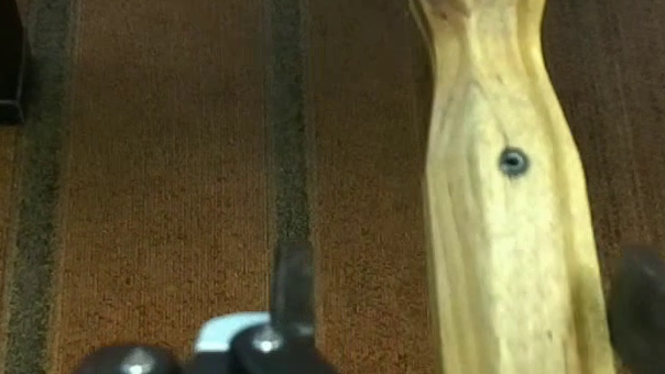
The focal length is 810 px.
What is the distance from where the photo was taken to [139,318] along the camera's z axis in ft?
3.261

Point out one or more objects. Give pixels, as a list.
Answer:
- handle (521,275)

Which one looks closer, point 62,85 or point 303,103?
point 62,85

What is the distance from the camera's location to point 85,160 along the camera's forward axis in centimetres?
104.5

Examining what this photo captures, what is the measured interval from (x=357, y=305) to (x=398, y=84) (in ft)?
1.119

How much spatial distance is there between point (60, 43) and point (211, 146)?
24.9 cm

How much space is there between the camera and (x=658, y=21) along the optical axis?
1324 mm

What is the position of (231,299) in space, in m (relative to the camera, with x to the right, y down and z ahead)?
(-0.130, 0.145, 1.033)

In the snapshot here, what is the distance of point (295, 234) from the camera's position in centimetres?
108.6

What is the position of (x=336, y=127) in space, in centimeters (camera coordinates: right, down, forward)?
(0.5, -8.6, 115.5)

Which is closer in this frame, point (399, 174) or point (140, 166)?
point (140, 166)

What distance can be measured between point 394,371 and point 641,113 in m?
0.565

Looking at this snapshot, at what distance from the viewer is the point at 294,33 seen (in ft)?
3.894

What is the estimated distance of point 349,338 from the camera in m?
1.057

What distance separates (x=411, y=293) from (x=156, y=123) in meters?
0.414

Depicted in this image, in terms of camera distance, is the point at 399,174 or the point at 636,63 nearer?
the point at 399,174

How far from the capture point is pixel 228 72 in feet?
3.739

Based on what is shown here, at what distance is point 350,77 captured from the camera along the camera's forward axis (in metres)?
1.186
